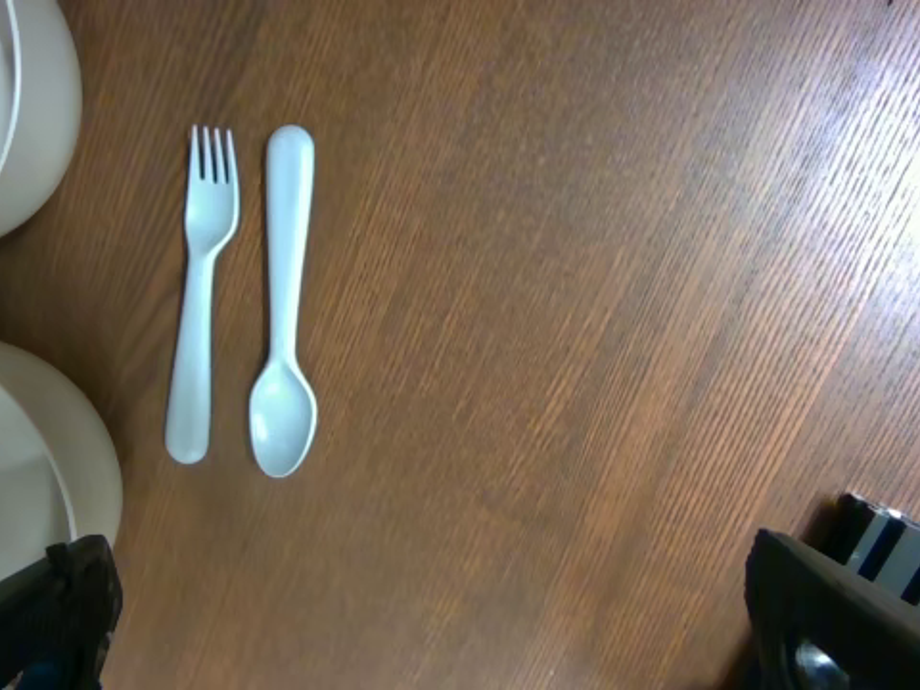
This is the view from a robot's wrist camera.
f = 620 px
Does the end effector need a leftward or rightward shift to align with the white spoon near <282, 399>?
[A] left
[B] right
[A]
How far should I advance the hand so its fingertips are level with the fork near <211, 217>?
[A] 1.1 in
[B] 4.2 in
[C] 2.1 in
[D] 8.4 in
[D]
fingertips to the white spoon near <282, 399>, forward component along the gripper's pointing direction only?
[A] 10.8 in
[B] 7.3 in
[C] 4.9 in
[B]
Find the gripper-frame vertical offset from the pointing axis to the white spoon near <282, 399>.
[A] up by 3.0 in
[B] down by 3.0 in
[B]
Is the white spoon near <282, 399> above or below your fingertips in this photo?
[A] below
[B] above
[B]
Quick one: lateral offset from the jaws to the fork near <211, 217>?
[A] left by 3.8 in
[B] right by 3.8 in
[A]
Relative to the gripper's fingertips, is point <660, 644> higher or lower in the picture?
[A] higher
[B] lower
[B]
